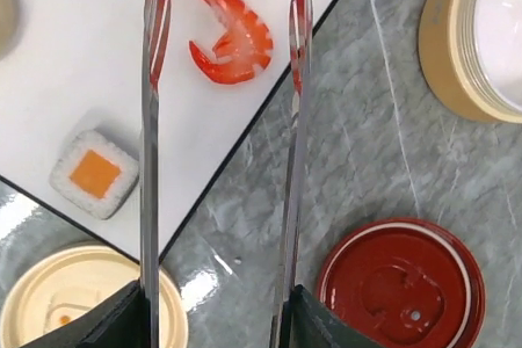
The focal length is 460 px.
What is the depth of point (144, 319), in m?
0.138
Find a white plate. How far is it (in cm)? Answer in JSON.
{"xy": [17, 96], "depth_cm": 25.8}
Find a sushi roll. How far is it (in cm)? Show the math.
Pixel: (95, 173)
Edge pixels: (64, 152), (125, 196)
Size in the image = sqrt((125 - 64)^2 + (196 - 152)^2) = 75 px
Physical size ≈ 4.1 cm
Depth = focal length * physical size / size in the image = 460 * 4.1 / 75 = 25.1 cm
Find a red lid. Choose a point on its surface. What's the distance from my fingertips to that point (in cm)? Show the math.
Where the fingertips would meet: at (218, 292), depth ≈ 14.9 cm
Red lid: at (400, 294), depth ≈ 32.6 cm
Ahead = object depth - fingertip depth = 32.6 - 14.9 = 17.7 cm
Right of the fingertips ≈ 12.4 cm
Down from the fingertips ≈ 2.2 cm
Distance = sqrt(ahead^2 + right^2 + down^2) = sqrt(17.7^2 + 12.4^2 + 2.2^2) = 21.7 cm
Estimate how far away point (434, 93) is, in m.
0.314
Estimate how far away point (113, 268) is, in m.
0.292
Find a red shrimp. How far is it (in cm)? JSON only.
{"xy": [229, 29], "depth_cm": 26.6}
